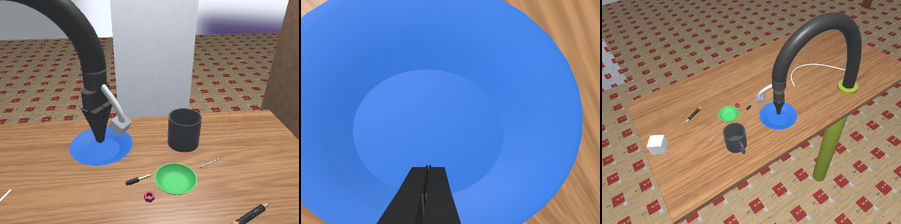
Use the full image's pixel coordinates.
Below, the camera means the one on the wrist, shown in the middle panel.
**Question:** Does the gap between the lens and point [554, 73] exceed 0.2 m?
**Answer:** No.

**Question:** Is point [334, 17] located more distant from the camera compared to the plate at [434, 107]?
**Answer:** No.

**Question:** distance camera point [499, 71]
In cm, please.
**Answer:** I'd estimate 8.9 cm.

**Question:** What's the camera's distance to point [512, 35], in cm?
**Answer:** Roughly 7.5 cm.

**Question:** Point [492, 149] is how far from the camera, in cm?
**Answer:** Its depth is about 11.6 cm.

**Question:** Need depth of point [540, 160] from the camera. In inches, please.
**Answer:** About 4.2 in.

